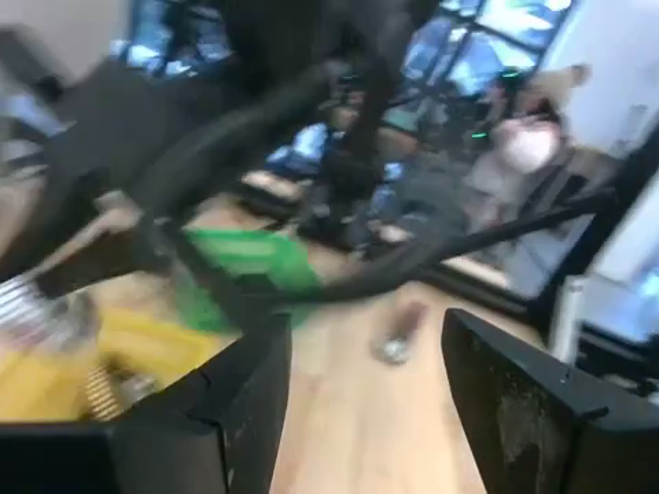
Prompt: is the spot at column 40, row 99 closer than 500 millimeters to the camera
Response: Yes.

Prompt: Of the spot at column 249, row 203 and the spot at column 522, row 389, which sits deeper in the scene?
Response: The spot at column 249, row 203.

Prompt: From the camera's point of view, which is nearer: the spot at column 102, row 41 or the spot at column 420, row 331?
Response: The spot at column 102, row 41.

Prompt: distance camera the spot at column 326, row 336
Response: Approximately 488 millimeters.

